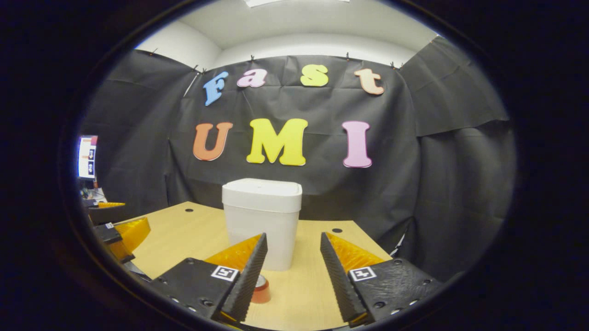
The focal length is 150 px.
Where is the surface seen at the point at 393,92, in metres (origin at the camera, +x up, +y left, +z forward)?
(0.602, -0.655, 0.695)

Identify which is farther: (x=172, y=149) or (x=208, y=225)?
(x=172, y=149)

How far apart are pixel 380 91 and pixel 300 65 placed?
1.983 ft

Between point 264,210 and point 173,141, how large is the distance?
3.529 ft

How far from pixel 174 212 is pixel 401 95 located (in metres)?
1.690

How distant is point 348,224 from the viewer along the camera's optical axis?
767mm

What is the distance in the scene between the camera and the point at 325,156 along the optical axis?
804 mm

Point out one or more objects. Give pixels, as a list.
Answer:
- can (261, 289)

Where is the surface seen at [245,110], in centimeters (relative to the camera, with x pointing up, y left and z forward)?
(43.9, 33.0, 84.0)

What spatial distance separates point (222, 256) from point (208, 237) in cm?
56.0

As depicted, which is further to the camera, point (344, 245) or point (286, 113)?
point (286, 113)

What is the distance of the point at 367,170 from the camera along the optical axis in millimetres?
768

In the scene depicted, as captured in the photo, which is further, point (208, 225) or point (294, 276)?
point (208, 225)

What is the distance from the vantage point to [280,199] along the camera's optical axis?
0.316 m

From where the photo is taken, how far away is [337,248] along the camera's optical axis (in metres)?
0.105

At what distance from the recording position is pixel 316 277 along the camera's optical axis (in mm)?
328

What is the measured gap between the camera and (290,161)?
32.59 inches

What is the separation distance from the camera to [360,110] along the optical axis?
2.514 ft
